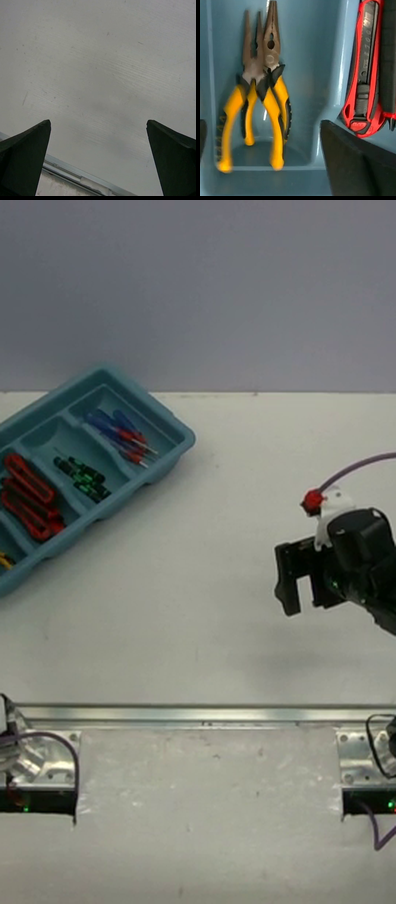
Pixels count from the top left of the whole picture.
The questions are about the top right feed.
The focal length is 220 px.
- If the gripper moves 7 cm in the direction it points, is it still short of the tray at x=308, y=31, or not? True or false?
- true
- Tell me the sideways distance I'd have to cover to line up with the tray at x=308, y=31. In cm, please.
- 4.5 cm to the right
